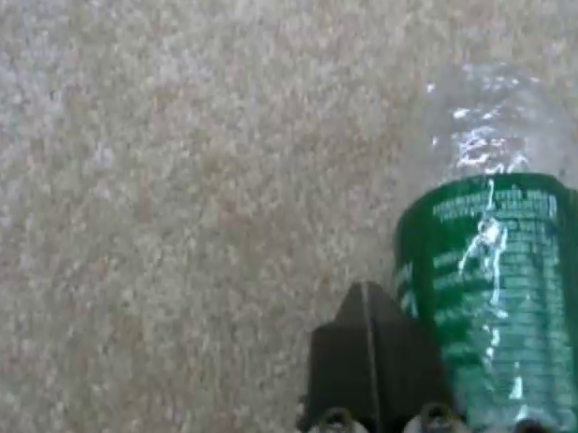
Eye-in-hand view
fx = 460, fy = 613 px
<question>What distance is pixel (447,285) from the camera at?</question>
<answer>About 12.8 cm</answer>
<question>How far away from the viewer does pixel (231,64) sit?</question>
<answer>About 18.5 cm</answer>
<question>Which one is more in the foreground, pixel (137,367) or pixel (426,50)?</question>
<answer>Pixel (137,367)</answer>
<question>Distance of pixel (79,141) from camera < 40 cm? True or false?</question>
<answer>True</answer>
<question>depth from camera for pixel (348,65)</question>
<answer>About 19.2 cm</answer>
